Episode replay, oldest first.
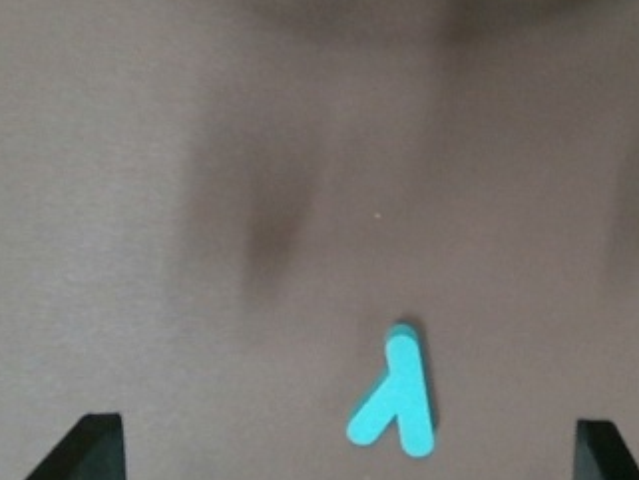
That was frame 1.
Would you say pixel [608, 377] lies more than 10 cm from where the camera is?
yes

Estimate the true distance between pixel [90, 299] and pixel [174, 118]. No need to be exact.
about 5 cm

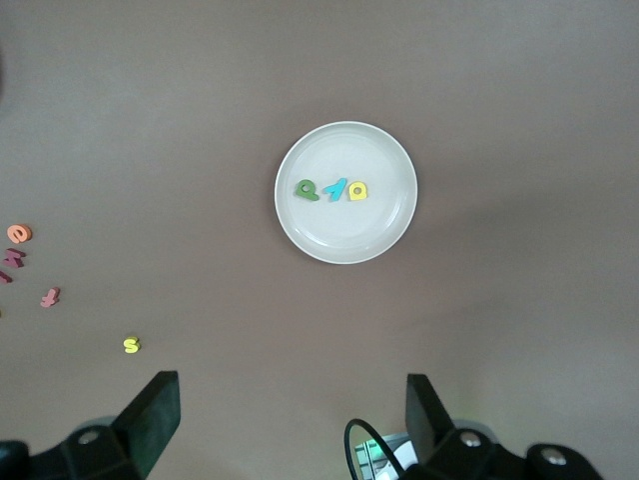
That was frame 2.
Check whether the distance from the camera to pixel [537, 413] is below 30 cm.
no

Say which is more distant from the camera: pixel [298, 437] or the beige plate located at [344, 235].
pixel [298, 437]

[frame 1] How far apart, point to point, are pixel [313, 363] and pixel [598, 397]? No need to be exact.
about 8 cm

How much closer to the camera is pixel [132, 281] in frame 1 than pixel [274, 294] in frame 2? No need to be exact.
38 cm

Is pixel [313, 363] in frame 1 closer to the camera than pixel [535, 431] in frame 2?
yes

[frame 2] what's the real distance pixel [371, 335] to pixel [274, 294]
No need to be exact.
about 17 cm

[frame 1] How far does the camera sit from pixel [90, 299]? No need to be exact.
about 21 cm

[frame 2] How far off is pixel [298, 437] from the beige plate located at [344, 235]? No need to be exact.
about 38 cm

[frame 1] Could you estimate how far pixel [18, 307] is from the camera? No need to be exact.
about 21 cm

